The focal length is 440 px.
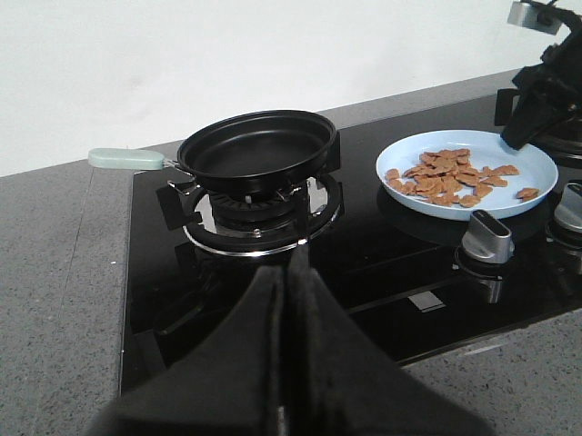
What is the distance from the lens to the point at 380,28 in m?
0.731

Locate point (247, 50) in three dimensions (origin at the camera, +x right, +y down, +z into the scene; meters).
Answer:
(-0.068, -0.228, 0.691)

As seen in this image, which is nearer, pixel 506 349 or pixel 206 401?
pixel 206 401

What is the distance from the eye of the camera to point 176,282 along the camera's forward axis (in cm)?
41.9

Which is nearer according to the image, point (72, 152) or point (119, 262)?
point (119, 262)

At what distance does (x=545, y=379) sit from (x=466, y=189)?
0.229 meters

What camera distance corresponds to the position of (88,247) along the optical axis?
494mm

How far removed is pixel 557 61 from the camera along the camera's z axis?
446mm

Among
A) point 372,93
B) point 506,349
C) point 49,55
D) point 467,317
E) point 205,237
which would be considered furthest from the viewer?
point 372,93

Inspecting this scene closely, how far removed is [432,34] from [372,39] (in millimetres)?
110

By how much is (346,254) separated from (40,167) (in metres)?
0.526

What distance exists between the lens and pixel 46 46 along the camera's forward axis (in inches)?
24.26

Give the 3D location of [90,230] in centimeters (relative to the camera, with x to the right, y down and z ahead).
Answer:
(-23.5, 3.8, 52.4)

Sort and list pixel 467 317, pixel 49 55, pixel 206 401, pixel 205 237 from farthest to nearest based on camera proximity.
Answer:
pixel 49 55
pixel 205 237
pixel 467 317
pixel 206 401

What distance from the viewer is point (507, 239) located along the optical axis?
0.358 m

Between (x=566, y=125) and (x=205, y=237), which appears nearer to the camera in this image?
(x=205, y=237)

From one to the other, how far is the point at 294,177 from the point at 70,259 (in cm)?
26.2

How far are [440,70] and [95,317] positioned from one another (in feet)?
2.241

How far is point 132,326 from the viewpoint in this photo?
377 mm

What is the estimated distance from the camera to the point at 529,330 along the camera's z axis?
32.8 cm

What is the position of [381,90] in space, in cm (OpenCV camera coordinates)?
(15.8, -19.0, 78.8)

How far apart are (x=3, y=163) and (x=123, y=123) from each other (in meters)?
0.184

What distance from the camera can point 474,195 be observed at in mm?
470
